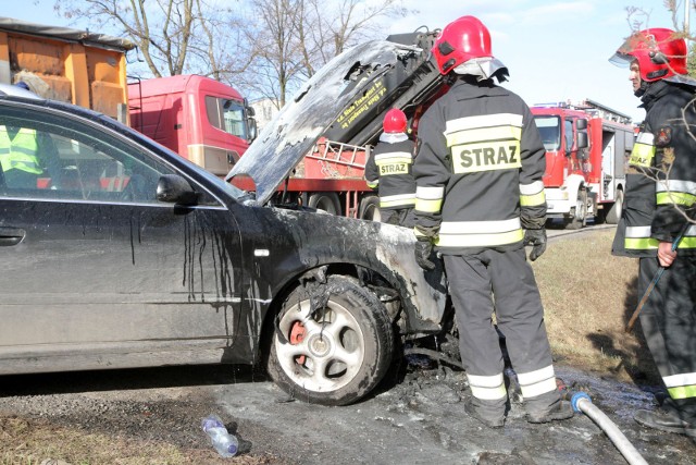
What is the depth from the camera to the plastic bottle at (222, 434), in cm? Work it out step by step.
Opposite edges: (205, 417), (235, 456)
True size across the line of sight ≈ 22.6 cm
Apparent size = √((235 − 205)² + (456 − 417)²) = 49 px
Focal length ≈ 650 px
Depth = focal length × true size / apparent size = 650 × 22.6 / 49 = 299.8 cm
